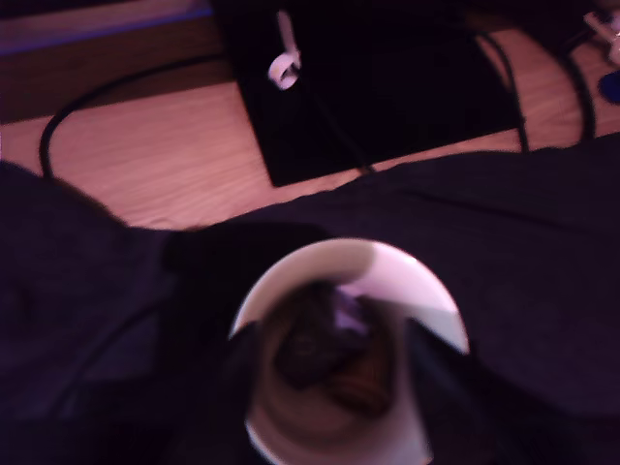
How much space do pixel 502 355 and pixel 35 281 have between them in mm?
231

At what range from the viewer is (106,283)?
213 millimetres

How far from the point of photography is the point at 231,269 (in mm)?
225

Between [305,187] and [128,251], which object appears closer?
[128,251]

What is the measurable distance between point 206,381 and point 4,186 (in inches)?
6.76

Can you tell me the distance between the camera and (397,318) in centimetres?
18.0

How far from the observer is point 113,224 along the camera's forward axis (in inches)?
8.85

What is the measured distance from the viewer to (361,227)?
235mm

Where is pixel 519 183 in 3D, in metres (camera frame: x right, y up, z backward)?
(0.112, 0.028, -0.237)

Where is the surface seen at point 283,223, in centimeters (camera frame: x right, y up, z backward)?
(-1.6, 0.7, -23.5)

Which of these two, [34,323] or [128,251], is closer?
[34,323]

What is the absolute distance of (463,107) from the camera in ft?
0.973

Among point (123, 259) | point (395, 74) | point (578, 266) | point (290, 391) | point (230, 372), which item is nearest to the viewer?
point (230, 372)

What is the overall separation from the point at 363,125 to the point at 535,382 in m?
0.176

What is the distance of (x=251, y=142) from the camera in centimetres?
27.9

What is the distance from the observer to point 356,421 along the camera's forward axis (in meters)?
0.176

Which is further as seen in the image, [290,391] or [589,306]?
[589,306]

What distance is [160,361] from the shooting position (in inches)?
7.87

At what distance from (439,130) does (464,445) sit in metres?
0.236

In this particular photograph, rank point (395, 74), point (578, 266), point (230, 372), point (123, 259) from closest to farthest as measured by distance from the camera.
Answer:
point (230, 372)
point (123, 259)
point (578, 266)
point (395, 74)

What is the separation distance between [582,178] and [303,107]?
0.550 feet

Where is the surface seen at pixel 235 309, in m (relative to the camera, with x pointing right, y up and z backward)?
(-0.038, -0.037, -0.218)

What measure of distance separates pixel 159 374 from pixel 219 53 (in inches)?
8.69
